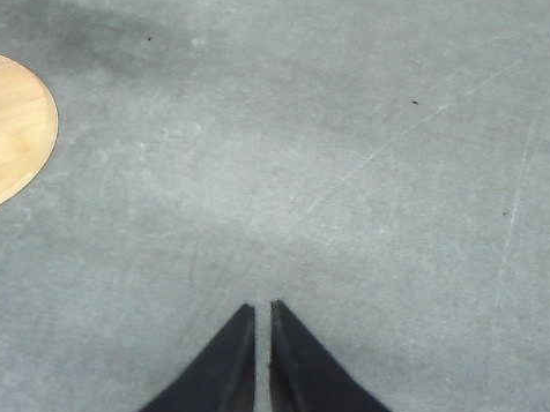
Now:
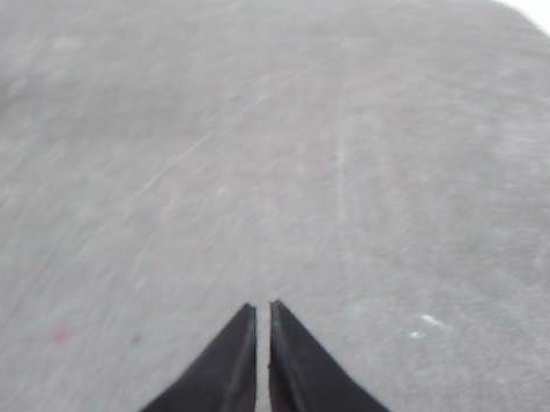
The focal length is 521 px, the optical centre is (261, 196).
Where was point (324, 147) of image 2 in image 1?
[498, 194]
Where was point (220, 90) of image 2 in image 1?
[399, 87]
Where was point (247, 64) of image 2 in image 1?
[435, 51]
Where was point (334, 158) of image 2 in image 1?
[506, 213]
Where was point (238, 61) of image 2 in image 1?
[425, 45]
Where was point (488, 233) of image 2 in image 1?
out of view
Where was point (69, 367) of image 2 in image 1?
hidden
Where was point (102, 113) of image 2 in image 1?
[276, 99]
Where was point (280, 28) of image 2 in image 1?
out of view
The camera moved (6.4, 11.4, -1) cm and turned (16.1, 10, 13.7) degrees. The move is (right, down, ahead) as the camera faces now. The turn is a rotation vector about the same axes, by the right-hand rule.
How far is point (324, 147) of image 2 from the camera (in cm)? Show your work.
Same point in image 1: (498, 194)
Lens distortion: small
Without the rotation = (498, 194) rotated by (-16.1, -10, -13.7) degrees = (410, 294)
Disparity in y = 294 - 147 = 147 px
Pixels from centre = 294 - 196 = 98 px
Depth = (focal length × move down - pixels from centre × move ahead) / disparity = (521 × 11.4 - 98 × (-1)) / 147 = (5939.4 - (-98)) / 147 = 6037.4 / 147 = 41.1 cm
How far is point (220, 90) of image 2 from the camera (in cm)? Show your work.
Same point in image 1: (399, 87)
Lens distortion: small
Without the rotation = (399, 87) rotated by (-16.1, -10, -13.7) degrees = (292, 218)
Disparity in y = 218 - 90 = 128 px
Pixels from centre = 218 - 196 = 22 px
Depth = (focal length × move down - pixels from centre × move ahead) / disparity = (521 × 11.4 - 22 × (-1)) / 128 = (5939.4 - (-22)) / 128 = 5961.4 / 128 = 46.6 cm
